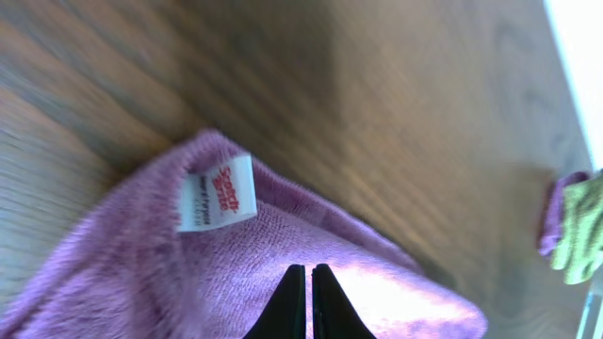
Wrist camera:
Can you estimate how far the small white label at (217, 205) is from the cloth at (577, 254)?
A. 110.2 centimeters
B. 52.7 centimeters
C. 230.5 centimeters
D. 25.2 centimeters
-> B
Width across the small white label, please.
A. 3.1 centimeters
B. 0.7 centimeters
C. 1.5 centimeters
D. 6.4 centimeters
-> A
